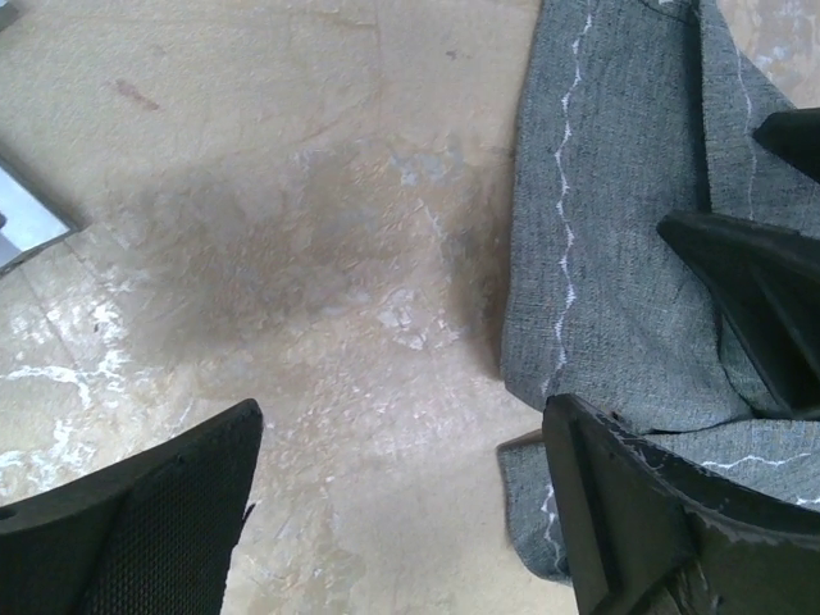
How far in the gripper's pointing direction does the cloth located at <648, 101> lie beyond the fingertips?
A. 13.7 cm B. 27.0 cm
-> A
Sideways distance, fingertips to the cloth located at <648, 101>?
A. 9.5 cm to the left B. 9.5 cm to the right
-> B
